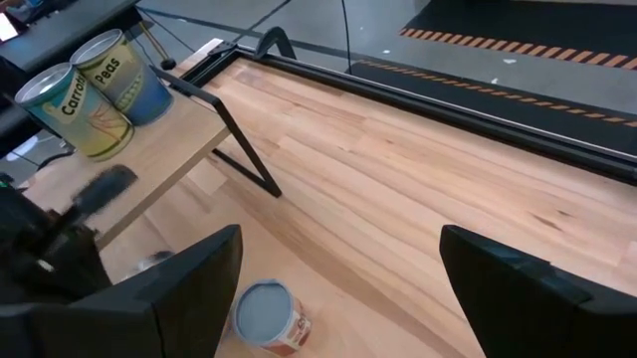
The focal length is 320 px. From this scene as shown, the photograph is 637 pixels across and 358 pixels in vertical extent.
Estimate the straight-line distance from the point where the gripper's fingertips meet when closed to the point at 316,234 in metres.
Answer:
0.311

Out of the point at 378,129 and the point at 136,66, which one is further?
the point at 378,129

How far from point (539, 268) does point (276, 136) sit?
514 millimetres

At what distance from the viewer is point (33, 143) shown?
0.873 m

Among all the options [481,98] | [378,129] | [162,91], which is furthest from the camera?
[481,98]

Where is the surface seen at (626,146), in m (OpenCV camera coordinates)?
(1.193, -0.132, 1.231)

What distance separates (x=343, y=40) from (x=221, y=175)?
2173 mm

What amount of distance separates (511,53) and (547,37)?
0.206 meters

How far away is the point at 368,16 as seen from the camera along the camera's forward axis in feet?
8.142

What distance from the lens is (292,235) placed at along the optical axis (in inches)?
16.83

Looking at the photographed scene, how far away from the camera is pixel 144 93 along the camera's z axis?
0.404 m

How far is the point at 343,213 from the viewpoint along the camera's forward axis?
1.388 ft

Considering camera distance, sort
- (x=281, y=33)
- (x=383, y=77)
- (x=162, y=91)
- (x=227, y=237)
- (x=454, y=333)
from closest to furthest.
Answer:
(x=227, y=237)
(x=454, y=333)
(x=162, y=91)
(x=281, y=33)
(x=383, y=77)

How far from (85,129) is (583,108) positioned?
1777mm

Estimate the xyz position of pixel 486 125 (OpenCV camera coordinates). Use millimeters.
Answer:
(222, -72, 418)

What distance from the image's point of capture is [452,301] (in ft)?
1.048

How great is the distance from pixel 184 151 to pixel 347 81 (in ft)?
1.078

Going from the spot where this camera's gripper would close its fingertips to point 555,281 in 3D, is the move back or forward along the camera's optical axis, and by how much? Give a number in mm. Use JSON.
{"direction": "back", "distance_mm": 43}

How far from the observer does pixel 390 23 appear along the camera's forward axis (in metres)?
2.322

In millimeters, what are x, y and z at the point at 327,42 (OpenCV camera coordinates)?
(96, -1067, 2479)

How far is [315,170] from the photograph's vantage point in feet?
1.593

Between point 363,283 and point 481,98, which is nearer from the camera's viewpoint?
point 363,283

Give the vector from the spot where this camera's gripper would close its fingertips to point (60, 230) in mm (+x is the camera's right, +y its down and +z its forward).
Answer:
(-203, 19, 132)

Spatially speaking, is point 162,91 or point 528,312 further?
point 162,91

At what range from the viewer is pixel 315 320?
350 mm

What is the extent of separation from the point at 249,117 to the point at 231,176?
14.4cm

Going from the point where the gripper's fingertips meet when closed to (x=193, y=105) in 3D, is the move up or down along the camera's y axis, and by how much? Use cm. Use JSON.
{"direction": "up", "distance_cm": 11.6}
